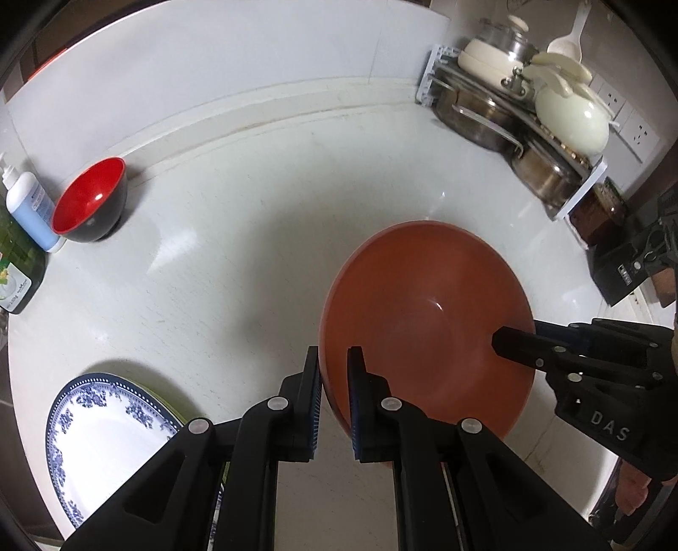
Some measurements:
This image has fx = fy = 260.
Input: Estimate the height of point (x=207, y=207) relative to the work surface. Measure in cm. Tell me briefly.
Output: Relative to the work surface, the height of point (x=207, y=207) is 0.0 cm.
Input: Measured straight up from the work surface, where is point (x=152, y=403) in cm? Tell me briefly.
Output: Measured up from the work surface, point (x=152, y=403) is at 2.6 cm.
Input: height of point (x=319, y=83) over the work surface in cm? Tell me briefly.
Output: Point (x=319, y=83) is 5.2 cm above the work surface.
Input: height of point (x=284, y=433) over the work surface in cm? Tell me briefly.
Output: Point (x=284, y=433) is 11.5 cm above the work surface.
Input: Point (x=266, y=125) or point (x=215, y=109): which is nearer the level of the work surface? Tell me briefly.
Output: The one that's lower is point (x=266, y=125).
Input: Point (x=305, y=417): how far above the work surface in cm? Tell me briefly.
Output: Relative to the work surface, the height of point (x=305, y=417) is 11.4 cm.
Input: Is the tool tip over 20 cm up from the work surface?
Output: No
